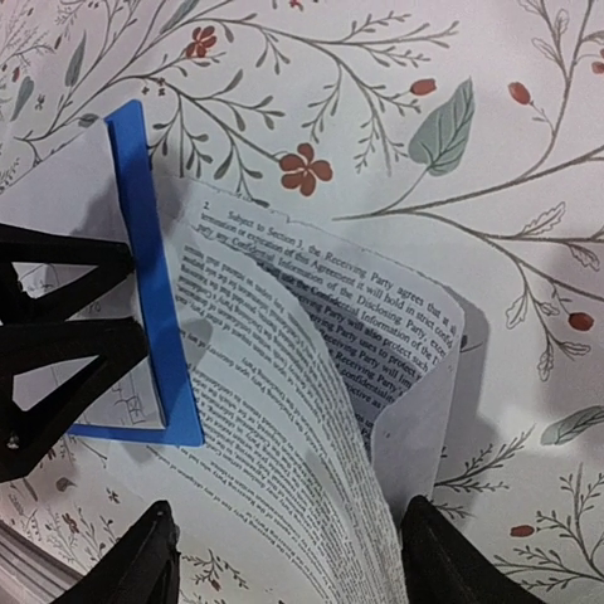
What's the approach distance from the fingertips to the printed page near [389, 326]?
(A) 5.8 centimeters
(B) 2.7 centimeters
A
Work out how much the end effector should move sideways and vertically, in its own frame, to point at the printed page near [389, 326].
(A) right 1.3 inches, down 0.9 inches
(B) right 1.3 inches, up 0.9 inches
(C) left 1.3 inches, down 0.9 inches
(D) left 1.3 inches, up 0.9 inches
B
